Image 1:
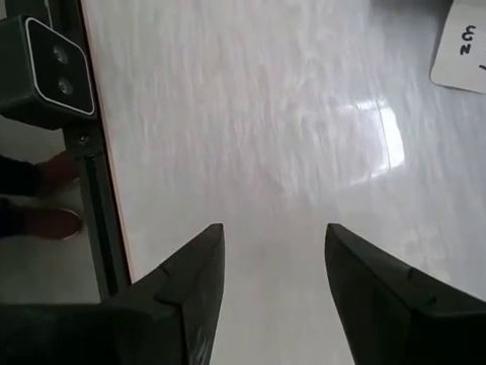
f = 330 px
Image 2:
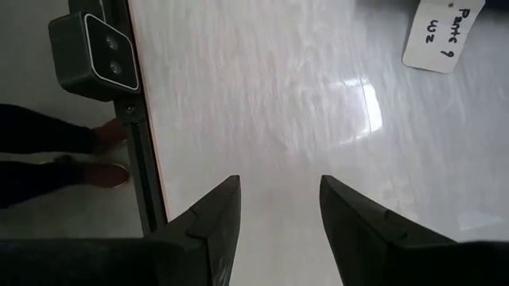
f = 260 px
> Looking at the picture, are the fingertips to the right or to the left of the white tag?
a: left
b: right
a
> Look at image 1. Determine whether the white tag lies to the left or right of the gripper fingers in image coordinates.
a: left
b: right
b
